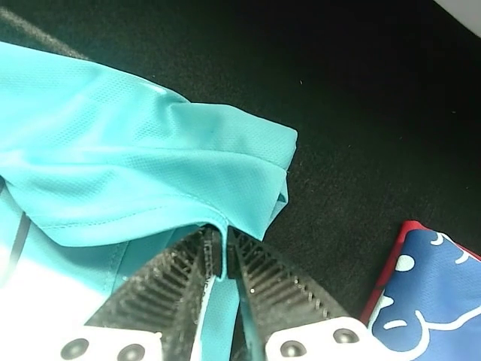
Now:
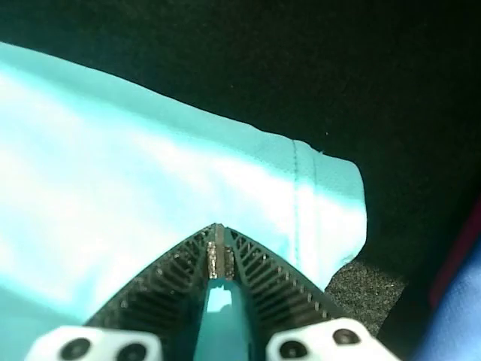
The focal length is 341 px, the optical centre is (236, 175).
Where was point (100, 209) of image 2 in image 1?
[40, 338]
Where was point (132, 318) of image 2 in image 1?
on the gripper
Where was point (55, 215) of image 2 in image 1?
[0, 343]
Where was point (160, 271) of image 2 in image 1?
on the gripper
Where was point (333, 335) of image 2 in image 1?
on the gripper
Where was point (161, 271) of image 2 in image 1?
on the gripper
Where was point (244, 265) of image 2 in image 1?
on the gripper
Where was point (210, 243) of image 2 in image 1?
moved
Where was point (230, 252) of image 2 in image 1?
moved
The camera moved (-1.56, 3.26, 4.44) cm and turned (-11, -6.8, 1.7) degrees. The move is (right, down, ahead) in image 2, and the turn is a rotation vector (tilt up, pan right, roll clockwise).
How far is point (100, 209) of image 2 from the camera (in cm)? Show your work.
In image 1: (40, 338)
Lens distortion: small
With the camera's turn undone = (40, 338) rotated by (11, 6.8, -1.7) degrees = (105, 261)
Parallax in y = 261 - 209 = 52 px
Pixels from centre = 261 - 175 = 86 px
Depth = (focal length * move down - pixels from centre * move ahead) / parallax = (341 * 3.26 - 86 * 4.44) / 52 = (1111.66 - 381.84) / 52 = 729.82 / 52 = 14.0 cm
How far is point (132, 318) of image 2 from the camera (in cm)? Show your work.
In image 1: it moves with the camera, so can't triangulate
Depth ≈ 8.3 cm
